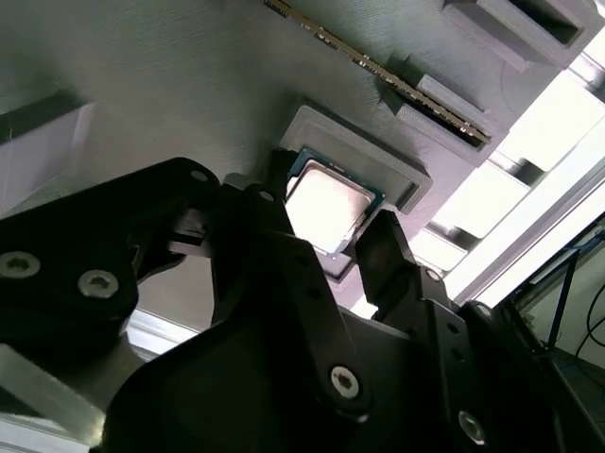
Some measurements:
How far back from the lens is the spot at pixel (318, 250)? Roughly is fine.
0.16 m
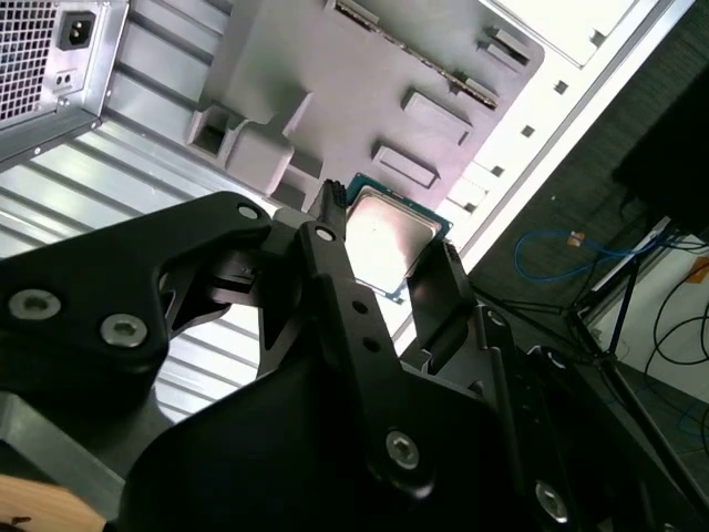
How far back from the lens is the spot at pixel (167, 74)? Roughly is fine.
0.34 m
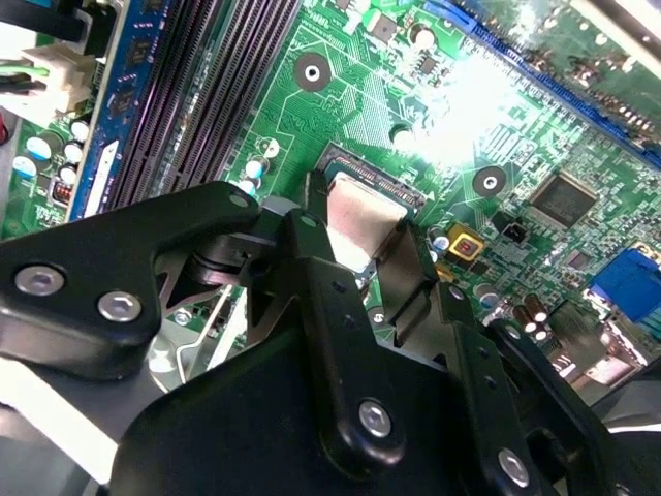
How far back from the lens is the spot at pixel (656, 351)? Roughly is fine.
0.15 m
